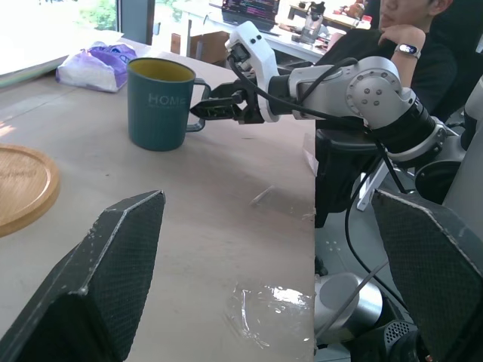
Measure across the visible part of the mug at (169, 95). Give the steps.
Actual size ≈ 11.4 cm
Endpoints: (169, 60), (169, 150)
Size in the image = 150 - 60 = 90 px
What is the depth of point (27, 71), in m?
0.427
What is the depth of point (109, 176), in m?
0.315
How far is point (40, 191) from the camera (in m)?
0.261
